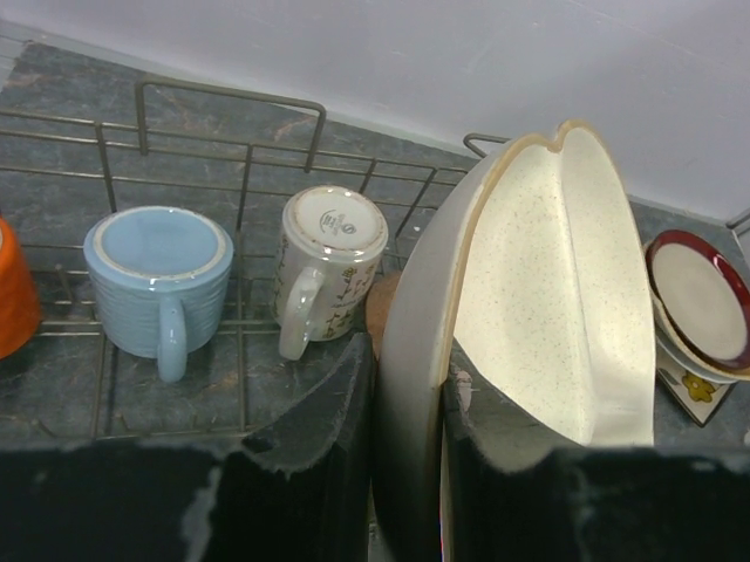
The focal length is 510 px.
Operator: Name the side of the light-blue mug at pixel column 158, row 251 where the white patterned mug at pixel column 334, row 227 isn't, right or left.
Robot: left
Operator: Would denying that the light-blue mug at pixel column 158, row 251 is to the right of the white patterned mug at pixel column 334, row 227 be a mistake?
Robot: no
